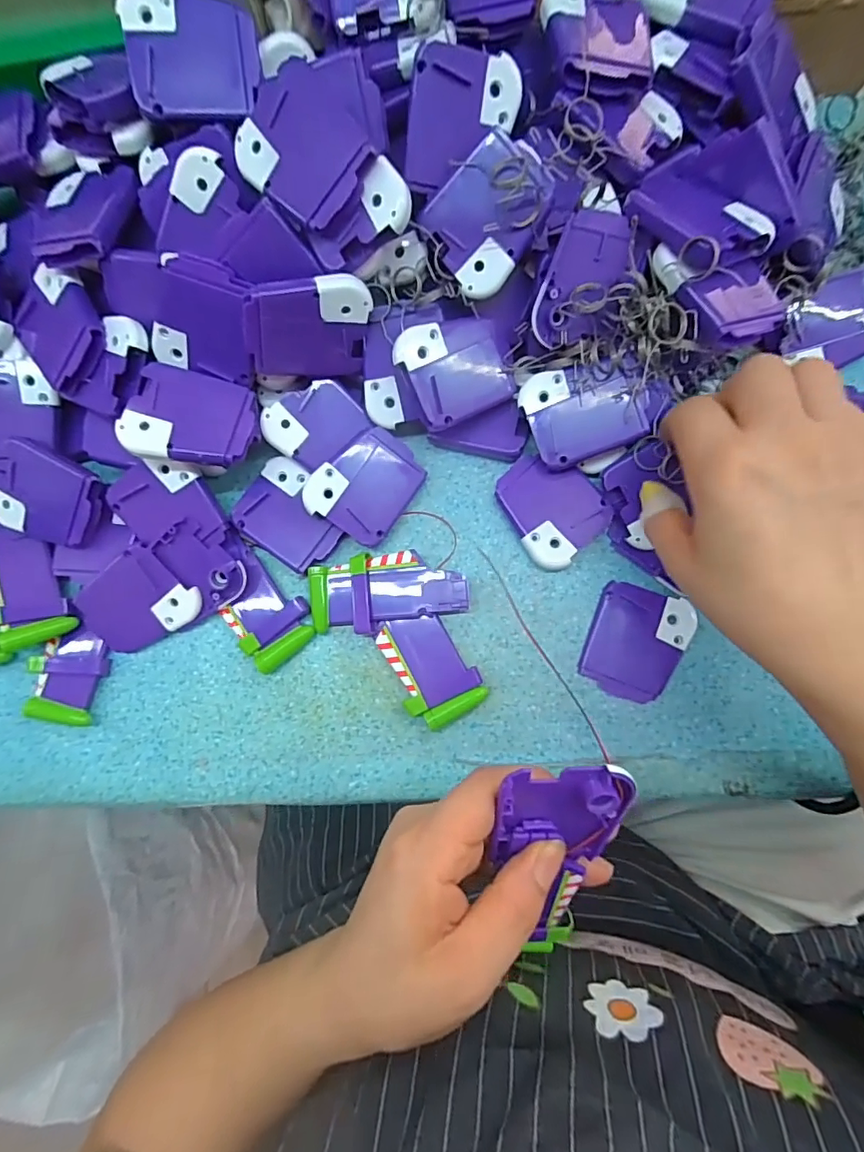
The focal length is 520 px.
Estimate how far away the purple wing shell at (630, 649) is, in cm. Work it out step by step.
Opposite edges: (654, 591), (619, 698)
Actual span ≈ 6.3 cm
Span in pixels = sqrt((654 - 619)^2 + (698 - 591)^2) = 113 px
Depth = focal length * actual span / span in pixels = 520 * 6.3 / 113 = 29.0 cm
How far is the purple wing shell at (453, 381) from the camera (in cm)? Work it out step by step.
Opposite edges: (419, 323), (459, 424)
Actual span ≈ 5.9 cm
Span in pixels = sqrt((459 - 419)^2 + (424 - 323)^2) = 109 px
Depth = focal length * actual span / span in pixels = 520 * 5.9 / 109 = 28.1 cm
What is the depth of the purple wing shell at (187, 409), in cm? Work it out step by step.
Opposite edges: (126, 405), (257, 434)
Actual span ≈ 7.2 cm
Span in pixels = sqrt((257 - 126)^2 + (434 - 405)^2) = 134 px
Depth = focal length * actual span / span in pixels = 520 * 7.2 / 134 = 27.9 cm
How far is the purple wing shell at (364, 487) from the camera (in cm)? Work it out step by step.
Opposite edges: (397, 440), (332, 524)
Actual span ≈ 6.1 cm
Span in pixels = sqrt((397 - 332)^2 + (524 - 440)^2) = 106 px
Depth = focal length * actual span / span in pixels = 520 * 6.1 / 106 = 29.9 cm
